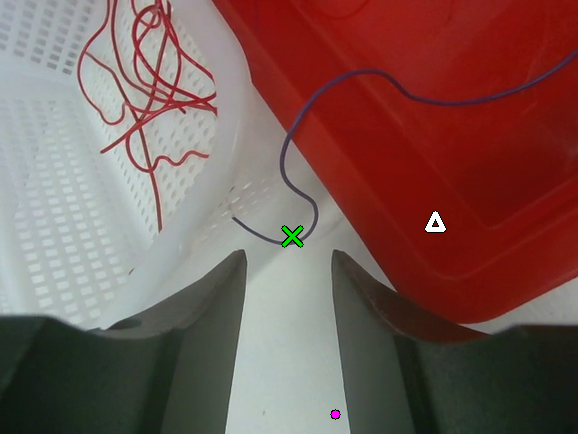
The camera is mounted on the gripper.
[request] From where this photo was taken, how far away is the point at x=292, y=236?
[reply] The depth is 23.1 cm.
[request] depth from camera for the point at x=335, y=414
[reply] The point at x=335, y=414 sits about 21.7 cm away.
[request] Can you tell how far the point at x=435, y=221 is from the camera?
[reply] 12.8 cm.
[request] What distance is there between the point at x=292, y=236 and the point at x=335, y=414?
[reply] It's about 11.4 cm.
